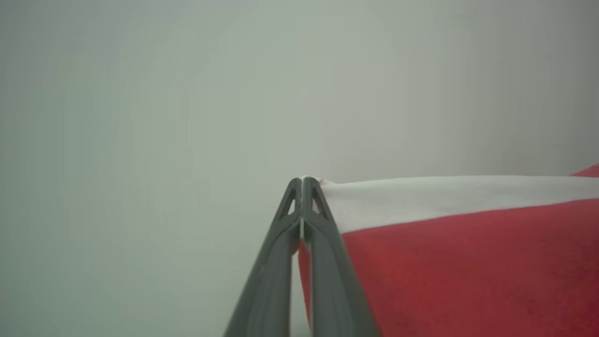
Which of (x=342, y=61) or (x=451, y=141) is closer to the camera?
(x=342, y=61)

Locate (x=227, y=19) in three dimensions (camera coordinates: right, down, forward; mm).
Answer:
(-134, -296, 410)

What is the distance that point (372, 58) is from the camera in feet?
1.504

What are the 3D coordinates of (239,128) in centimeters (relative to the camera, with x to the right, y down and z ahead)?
(-11.0, -9.3, 41.6)

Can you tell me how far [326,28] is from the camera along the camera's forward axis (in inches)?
17.02

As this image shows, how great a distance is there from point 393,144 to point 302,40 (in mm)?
289

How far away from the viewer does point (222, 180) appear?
1.390ft

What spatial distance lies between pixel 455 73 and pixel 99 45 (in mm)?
736

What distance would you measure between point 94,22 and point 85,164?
0.256 meters

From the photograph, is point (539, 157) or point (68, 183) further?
point (539, 157)

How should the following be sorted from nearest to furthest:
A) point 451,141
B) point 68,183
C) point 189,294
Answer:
point 68,183 < point 189,294 < point 451,141

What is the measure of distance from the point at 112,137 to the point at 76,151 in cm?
6.7

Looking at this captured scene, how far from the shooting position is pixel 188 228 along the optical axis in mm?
418

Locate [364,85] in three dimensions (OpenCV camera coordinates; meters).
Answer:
(0.134, -0.192, 0.465)

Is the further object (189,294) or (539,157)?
(539,157)

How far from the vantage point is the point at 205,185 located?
41.6 cm

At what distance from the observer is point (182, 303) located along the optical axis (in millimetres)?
435

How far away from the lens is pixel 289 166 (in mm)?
454

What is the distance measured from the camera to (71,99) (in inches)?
14.95

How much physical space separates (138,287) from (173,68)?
403 millimetres

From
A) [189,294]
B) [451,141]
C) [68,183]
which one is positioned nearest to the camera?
[68,183]

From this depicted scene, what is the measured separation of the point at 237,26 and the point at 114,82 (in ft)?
0.789

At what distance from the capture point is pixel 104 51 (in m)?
0.388
